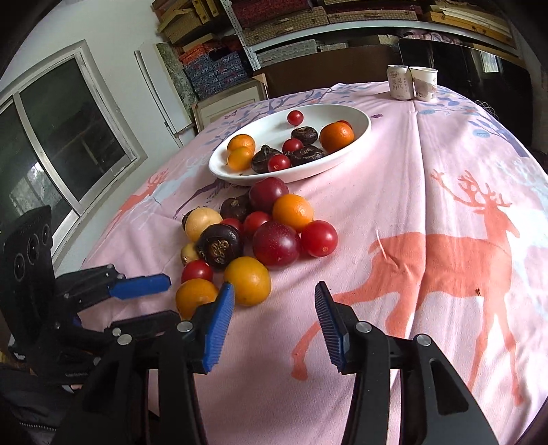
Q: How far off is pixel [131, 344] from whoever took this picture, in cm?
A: ~5.8 centimetres.
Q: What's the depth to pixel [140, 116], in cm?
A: ~113.6 centimetres.
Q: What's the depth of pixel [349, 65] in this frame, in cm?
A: ~91.6 centimetres.
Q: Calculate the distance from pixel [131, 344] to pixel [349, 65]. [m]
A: ~1.375 metres.
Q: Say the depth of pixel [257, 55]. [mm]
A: ~1093 millimetres.
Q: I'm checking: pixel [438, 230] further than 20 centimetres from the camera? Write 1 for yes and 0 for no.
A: 0
